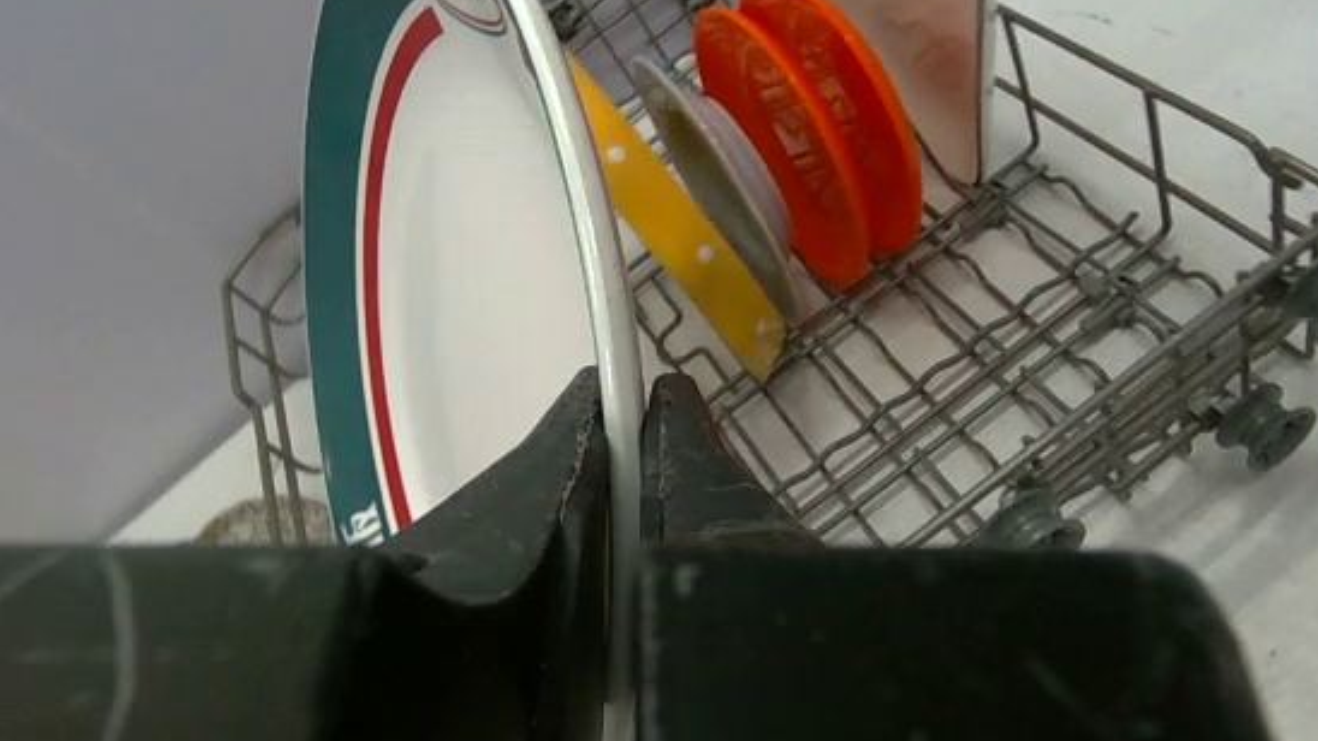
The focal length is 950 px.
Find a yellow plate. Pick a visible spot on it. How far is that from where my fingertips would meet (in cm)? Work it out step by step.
Where the fingertips would meet: pixel (638, 394), depth ≈ 14.9 cm
Yellow plate: pixel (650, 196), depth ≈ 35.6 cm
Forward = object depth − fingertip depth = 35.6 − 14.9 = 20.7 cm
Right of the fingertips ≈ -0.3 cm
Down from the fingertips ≈ -5.1 cm
Straight-line distance = √(forward² + right² + down²) = √(20.7² + (-0.3)² + (-5.1)²) = 21.3 cm
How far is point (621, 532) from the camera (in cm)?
11.9
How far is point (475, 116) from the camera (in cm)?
20.8
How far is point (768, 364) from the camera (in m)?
0.418
